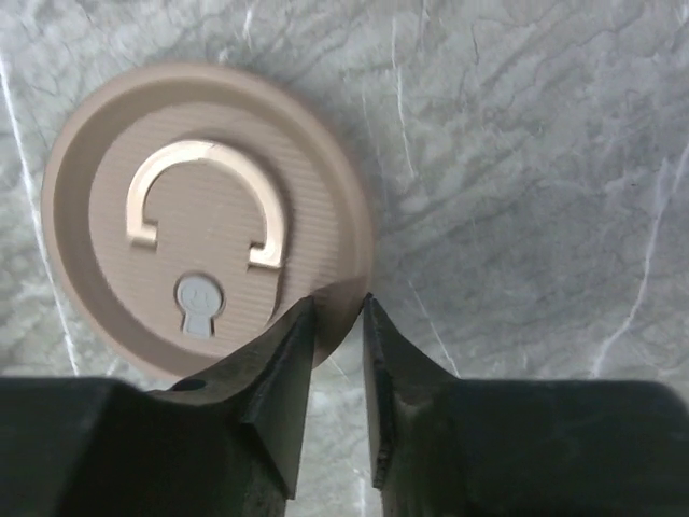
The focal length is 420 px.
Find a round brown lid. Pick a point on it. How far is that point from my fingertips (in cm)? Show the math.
Where the fingertips would meet: pixel (337, 308), depth: about 14.9 cm
Round brown lid: pixel (205, 205), depth: about 14.2 cm
Forward = object depth - fingertip depth = 14.2 - 14.9 = -0.7 cm
Right of the fingertips: about -4.4 cm
Down from the fingertips: about -3.6 cm
Total distance = sqrt(forward^2 + right^2 + down^2) = sqrt((-0.7)^2 + (-4.4)^2 + (-3.6)^2) = 5.7 cm
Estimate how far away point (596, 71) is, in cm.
12.9
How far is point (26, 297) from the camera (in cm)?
17.8
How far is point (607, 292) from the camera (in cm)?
15.0
